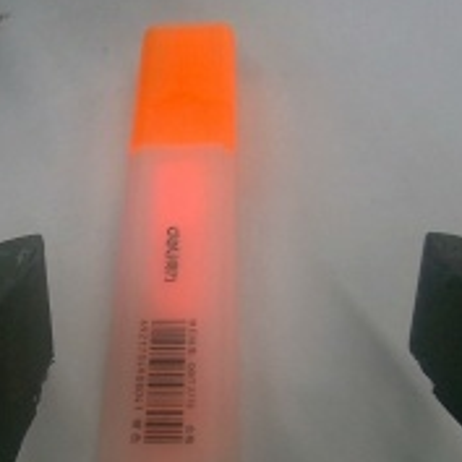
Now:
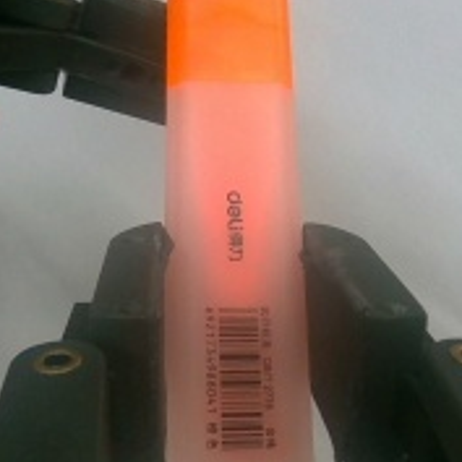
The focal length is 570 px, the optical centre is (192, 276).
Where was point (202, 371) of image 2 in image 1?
moved
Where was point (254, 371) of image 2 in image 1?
moved
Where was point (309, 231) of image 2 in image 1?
moved
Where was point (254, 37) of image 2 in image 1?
moved
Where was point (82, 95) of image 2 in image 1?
moved
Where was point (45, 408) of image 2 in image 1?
on the gripper
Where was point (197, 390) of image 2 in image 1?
moved
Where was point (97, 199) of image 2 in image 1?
[416, 179]
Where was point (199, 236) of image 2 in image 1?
moved
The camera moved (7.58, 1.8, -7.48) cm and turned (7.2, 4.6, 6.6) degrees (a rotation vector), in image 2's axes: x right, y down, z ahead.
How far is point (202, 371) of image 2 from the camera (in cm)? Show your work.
In image 1: it moved, so can't triangulate
Depth by eye ≈ 9.2 cm
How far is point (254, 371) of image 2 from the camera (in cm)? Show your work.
In image 1: it moved, so can't triangulate
Depth by eye ≈ 9.2 cm
